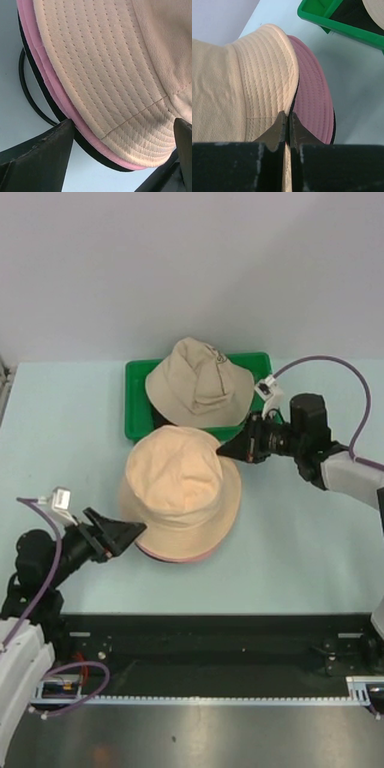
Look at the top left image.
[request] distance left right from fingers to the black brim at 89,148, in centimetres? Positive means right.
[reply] -2.5
